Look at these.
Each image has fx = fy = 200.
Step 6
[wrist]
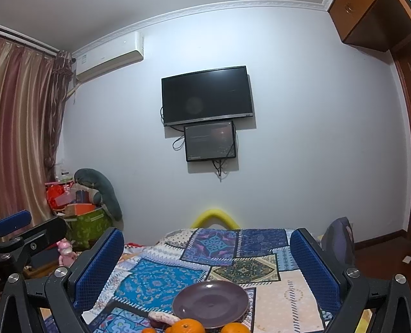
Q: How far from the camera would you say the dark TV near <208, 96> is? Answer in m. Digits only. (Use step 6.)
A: 1.53
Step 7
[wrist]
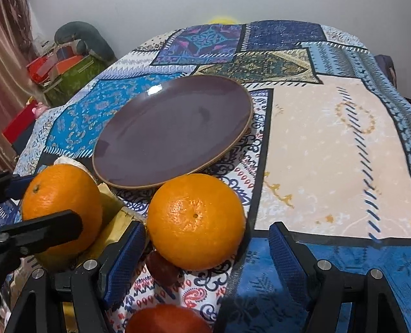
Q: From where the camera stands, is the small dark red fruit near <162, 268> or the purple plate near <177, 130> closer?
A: small dark red fruit
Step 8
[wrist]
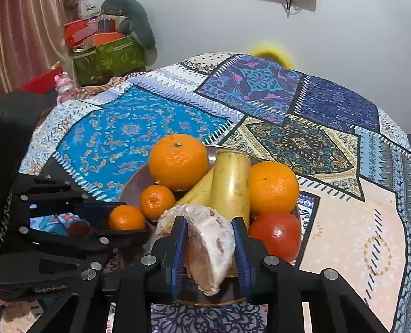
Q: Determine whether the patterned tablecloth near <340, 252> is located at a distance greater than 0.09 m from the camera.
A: Yep
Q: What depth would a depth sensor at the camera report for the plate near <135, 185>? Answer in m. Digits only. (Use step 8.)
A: 0.23
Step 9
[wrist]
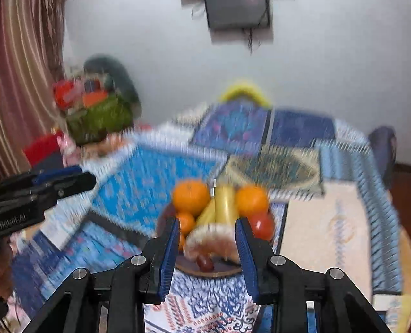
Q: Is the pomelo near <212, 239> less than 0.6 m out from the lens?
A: Yep
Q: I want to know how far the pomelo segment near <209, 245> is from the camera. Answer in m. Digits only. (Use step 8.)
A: 0.10
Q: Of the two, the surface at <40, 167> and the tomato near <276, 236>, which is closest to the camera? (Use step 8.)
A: tomato near <276, 236>
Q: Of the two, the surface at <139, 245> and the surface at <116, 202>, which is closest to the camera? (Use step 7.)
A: surface at <139, 245>
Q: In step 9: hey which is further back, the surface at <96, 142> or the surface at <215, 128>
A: surface at <96, 142>
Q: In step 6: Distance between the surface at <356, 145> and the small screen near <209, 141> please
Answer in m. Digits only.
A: 1.32
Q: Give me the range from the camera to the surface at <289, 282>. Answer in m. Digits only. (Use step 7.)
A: 0.07
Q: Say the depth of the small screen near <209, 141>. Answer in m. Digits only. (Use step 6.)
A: 1.54
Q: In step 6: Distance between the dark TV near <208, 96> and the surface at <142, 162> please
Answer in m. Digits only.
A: 0.82
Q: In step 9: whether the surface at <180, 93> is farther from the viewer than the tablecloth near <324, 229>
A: Yep
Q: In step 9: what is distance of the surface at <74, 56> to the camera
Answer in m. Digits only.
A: 1.51
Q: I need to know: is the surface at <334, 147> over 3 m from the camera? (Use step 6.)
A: Nope
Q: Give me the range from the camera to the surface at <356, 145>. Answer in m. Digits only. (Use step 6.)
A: 1.37
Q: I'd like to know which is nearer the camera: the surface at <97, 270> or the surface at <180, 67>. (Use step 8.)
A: surface at <97, 270>
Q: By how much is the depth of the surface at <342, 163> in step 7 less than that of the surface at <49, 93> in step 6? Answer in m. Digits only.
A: 1.44
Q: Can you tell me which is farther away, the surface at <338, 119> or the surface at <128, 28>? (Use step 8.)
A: surface at <128, 28>
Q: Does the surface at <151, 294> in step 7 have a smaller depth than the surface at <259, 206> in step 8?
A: Yep
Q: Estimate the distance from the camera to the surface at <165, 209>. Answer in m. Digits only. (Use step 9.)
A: 0.36
